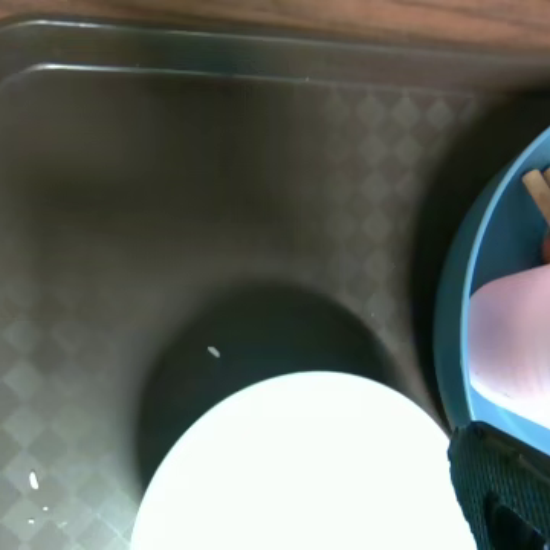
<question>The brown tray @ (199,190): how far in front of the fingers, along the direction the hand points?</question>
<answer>13.3 centimeters.</answer>
